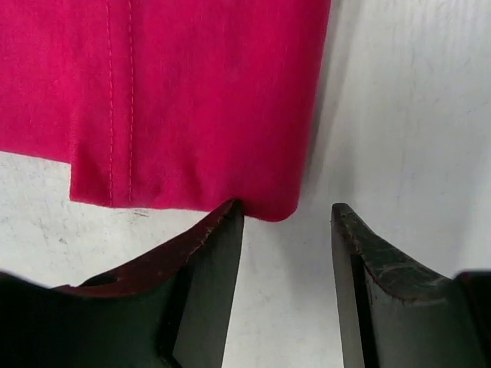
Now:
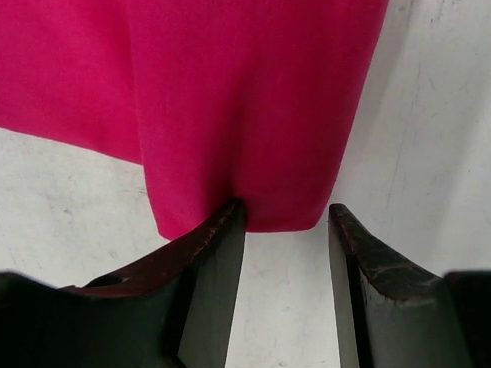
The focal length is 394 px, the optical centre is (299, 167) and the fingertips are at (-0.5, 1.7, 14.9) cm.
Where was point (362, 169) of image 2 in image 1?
[366, 171]
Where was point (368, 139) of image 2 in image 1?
[368, 135]
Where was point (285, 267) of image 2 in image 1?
[290, 293]
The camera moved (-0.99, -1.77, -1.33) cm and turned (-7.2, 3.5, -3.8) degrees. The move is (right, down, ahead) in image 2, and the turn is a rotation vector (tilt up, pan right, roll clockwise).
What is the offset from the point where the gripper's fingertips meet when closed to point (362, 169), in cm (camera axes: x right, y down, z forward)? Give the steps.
Match in image 1: (366, 171)
Lens distortion: small
Corrected for the turn = (366, 171) rotated by (7.2, -3.5, 3.8) degrees = (343, 125)
Shift in y = 125 - 169 = -44 px
Pixels from centre = 125 - 167 = -42 px
Depth = (focal length × move down - pixels from centre × move ahead) / shift = (394 × (-1.77) - (-42) × (-1.33)) / (-44) = (-697.38 - 55.86) / (-44) = -753.24 / (-44) = 17.1 cm
Right of the camera = (x - centre x) × depth / focal length = (362 - 299) × 17.1 / 394 = 2.7 cm
Down from the camera = (y - centre y) × depth / focal length = (169 - 167) × 17.1 / 394 = 0.1 cm
From the fingertips = (right, down, depth) - fingertips = (2.7, 0.1, 17.1) - (-0.5, 1.7, 14.9) = (3.2, -1.6, 2.2) cm
Would the fingertips close on that exact spot? no
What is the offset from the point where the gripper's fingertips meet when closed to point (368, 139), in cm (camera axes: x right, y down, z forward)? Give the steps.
Match in image 1: (368, 135)
Lens distortion: small
Corrected for the turn = (368, 135) rotated by (7.2, -3.5, 3.8) degrees = (348, 89)
Shift in y = 89 - 139 = -50 px
Pixels from centre = 89 - 167 = -78 px
Depth = (focal length × move down - pixels from centre × move ahead) / shift = (394 × (-1.77) - (-78) × (-1.33)) / (-50) = (-697.38 - 103.74) / (-50) = -801.12 / (-50) = 16.0 cm
Right of the camera = (x - centre x) × depth / focal length = (368 - 299) × 16.0 / 394 = 2.8 cm
Down from the camera = (y - centre y) × depth / focal length = (139 - 167) × 16.0 / 394 = -1.1 cm
From the fingertips = (right, down, depth) - fingertips = (2.8, -1.1, 16.0) - (-0.5, 1.7, 14.9) = (3.3, -2.8, 1.1) cm
Would the fingertips close on that exact spot? no
